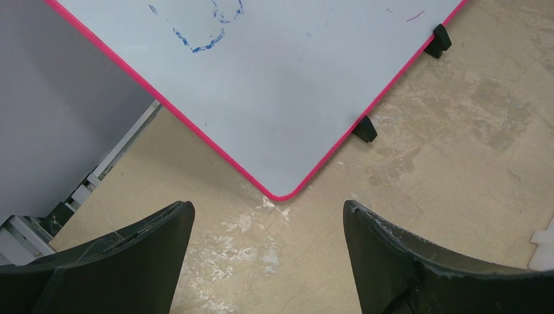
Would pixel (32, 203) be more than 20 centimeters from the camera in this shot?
yes
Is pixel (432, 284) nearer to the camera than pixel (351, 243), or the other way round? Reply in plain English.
Looks like pixel (432, 284).
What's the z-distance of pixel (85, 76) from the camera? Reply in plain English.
Somewhere near 31.9 centimeters.
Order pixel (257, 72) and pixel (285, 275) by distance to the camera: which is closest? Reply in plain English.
The closer one is pixel (257, 72).
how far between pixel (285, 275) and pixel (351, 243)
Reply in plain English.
About 20.4 centimeters, straight-line.
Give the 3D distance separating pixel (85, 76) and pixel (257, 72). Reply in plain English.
Just about 21.3 centimeters.
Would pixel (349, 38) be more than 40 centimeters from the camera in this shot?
no
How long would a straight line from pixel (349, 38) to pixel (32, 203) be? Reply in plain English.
Around 43.3 centimeters, point to point.
